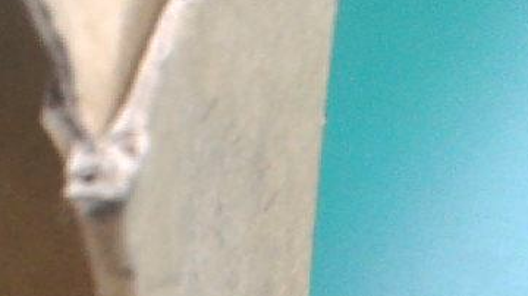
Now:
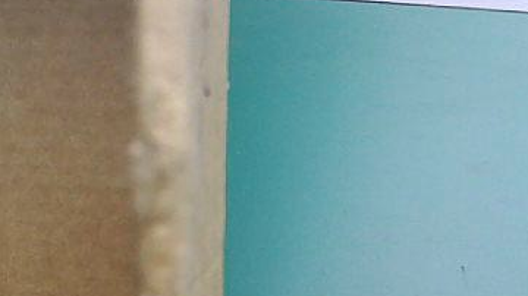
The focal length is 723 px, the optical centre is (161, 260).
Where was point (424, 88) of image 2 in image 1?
out of view
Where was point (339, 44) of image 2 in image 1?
out of view
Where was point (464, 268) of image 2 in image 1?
out of view
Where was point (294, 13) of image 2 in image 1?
out of view
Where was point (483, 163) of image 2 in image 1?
out of view
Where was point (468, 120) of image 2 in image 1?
out of view
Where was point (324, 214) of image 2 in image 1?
out of view
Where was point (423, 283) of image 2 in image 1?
out of view
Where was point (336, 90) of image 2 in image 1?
out of view
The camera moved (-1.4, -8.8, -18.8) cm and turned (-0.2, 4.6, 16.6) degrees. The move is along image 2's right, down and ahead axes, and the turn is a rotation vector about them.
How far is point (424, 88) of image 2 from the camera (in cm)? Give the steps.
In image 1: out of view, so can't triangulate
Depth ≈ 52.4 cm
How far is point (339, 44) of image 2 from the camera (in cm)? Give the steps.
In image 1: out of view, so can't triangulate
Depth ≈ 56.3 cm
